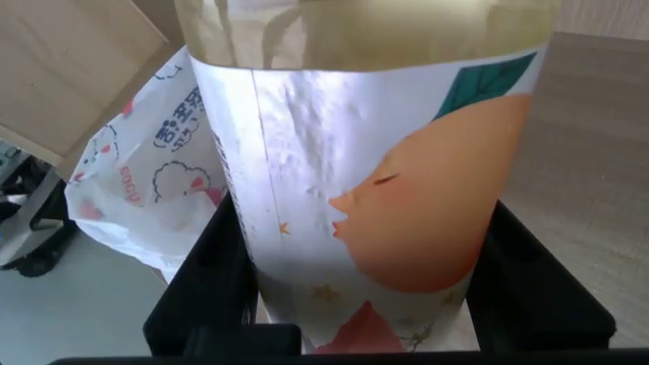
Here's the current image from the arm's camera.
Query: If I'm looking through this camera, how far away is point column 118, row 241? I need it in meters.
Result: 0.310
Query: Now find how far point column 118, row 241 is from point column 194, row 151. I need it in meters.
Result: 0.169
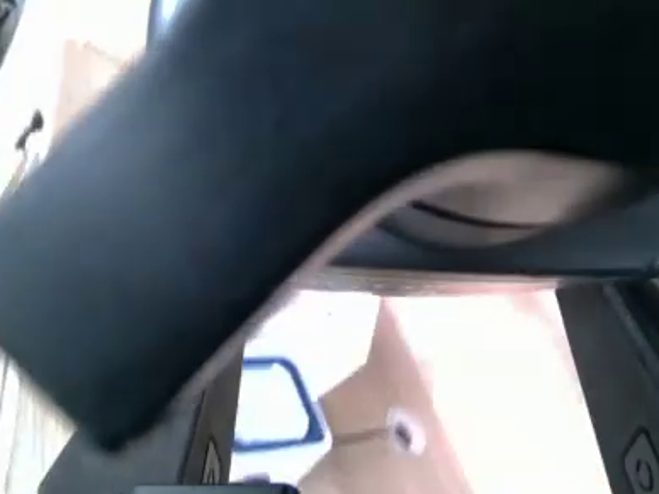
Query: If I'm looking through this camera, how far away is point column 133, row 9? I need it in meters.
Result: 0.769
Query: Now find how far point column 581, row 462 is from point column 656, row 443. I need it in meters.
Result: 0.482
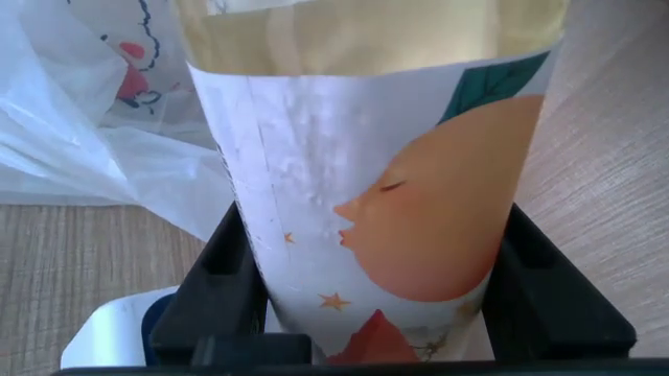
Query: If I'm looking through this camera, how far away is point column 175, row 62? I need it in meters.
Result: 0.262
